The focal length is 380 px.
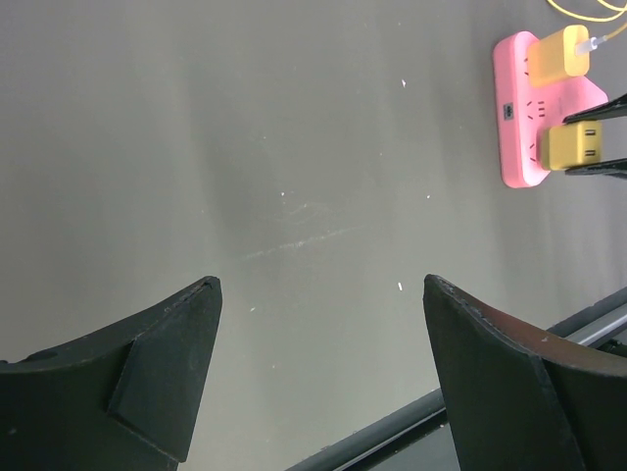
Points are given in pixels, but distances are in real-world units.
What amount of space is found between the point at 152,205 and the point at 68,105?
0.256 feet

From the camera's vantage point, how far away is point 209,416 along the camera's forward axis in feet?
0.942

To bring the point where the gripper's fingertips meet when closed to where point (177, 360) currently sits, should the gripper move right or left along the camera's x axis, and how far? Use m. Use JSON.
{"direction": "left", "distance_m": 0.040}

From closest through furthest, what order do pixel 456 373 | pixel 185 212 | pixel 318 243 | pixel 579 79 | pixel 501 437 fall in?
1. pixel 501 437
2. pixel 456 373
3. pixel 185 212
4. pixel 318 243
5. pixel 579 79

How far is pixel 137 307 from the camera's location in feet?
0.856

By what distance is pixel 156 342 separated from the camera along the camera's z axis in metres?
0.092

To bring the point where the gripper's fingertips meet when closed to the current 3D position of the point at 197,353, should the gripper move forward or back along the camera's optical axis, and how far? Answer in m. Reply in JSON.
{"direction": "back", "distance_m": 0.027}

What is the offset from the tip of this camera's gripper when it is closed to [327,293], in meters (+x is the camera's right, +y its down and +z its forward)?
(0.007, 0.030, 0.176)

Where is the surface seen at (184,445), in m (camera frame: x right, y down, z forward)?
(-0.040, 0.062, 0.112)

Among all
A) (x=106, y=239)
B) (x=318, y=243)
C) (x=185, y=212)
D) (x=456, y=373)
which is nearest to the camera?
(x=456, y=373)

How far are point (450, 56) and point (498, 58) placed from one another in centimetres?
5.7

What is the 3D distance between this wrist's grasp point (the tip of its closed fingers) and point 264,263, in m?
0.156

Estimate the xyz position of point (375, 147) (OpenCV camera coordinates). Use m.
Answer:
(0.050, -0.078, 0.337)

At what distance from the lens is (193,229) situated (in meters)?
0.274

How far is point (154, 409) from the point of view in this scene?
0.300ft

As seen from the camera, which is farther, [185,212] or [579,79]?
[579,79]

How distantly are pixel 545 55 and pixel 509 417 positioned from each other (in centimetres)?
37.9

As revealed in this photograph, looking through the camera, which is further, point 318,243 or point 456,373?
point 318,243

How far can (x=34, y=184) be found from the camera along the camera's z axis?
0.232m

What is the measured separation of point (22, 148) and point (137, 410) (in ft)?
0.721

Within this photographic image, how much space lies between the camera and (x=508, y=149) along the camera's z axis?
1.283 feet

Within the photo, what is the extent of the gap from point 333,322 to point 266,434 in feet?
0.343

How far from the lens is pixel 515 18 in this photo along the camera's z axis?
405mm

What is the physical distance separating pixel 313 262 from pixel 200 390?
0.197 m

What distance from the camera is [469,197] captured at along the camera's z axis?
0.390m

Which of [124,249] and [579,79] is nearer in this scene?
[124,249]

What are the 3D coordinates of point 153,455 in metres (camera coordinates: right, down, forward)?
(-0.040, 0.053, 0.091)
